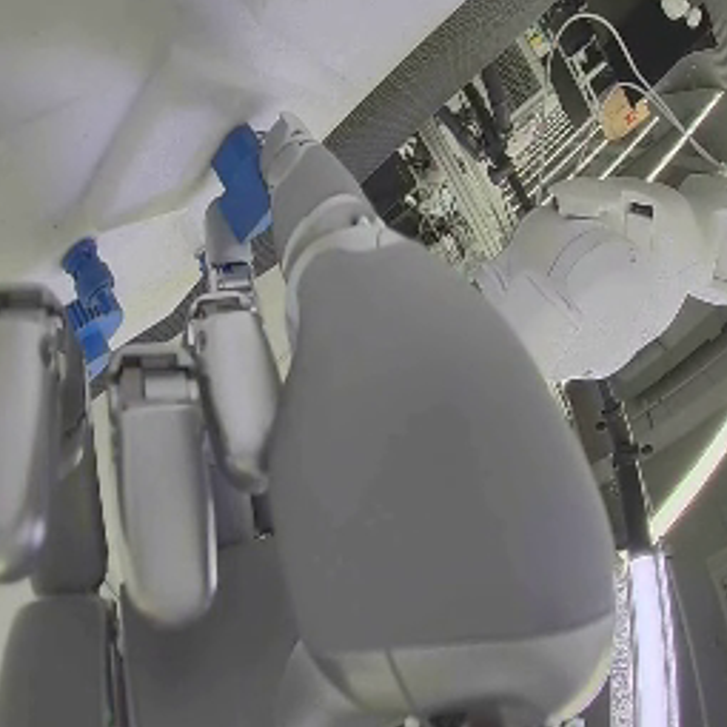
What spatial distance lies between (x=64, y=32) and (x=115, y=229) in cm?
8.2

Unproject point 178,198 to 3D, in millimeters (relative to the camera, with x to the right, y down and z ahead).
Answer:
(-72, -51, 134)

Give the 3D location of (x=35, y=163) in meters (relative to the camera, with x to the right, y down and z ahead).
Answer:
(-0.069, -0.032, 0.058)

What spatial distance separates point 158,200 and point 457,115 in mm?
732

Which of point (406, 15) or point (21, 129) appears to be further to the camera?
point (406, 15)

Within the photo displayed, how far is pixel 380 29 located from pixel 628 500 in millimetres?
747

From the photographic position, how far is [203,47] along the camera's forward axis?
0.238 feet

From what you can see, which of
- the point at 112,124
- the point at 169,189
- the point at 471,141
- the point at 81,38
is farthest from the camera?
the point at 471,141

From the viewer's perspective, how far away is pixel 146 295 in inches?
8.38

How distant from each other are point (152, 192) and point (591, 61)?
480.1 cm

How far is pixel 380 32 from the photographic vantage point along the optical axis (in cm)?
13.6

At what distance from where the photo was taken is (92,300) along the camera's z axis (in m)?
0.110

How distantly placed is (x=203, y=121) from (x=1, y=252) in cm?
6.6

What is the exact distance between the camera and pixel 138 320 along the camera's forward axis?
24.7 cm

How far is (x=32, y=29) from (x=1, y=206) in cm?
3.9

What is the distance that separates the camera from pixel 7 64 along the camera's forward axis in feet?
0.118

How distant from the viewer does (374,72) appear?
0.176 metres

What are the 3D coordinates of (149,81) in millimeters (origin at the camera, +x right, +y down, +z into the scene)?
(-48, -50, 68)

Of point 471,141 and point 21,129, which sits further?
point 471,141

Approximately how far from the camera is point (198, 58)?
7.5 cm

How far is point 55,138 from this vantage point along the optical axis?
0.190ft

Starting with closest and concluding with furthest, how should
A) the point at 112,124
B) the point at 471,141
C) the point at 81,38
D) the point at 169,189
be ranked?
the point at 81,38, the point at 112,124, the point at 169,189, the point at 471,141
